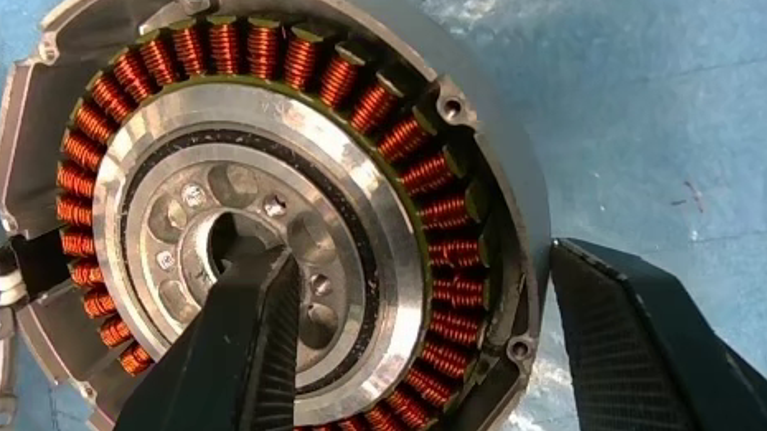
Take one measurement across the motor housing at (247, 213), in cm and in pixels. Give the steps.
Real size ≈ 9.6 cm
Opposite edges: (6, 93), (533, 355)
Apparent size = √((533 − 6)² + (355 − 93)²) = 589 px
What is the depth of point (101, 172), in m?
0.107
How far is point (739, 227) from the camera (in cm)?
12.8
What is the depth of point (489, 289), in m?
0.101
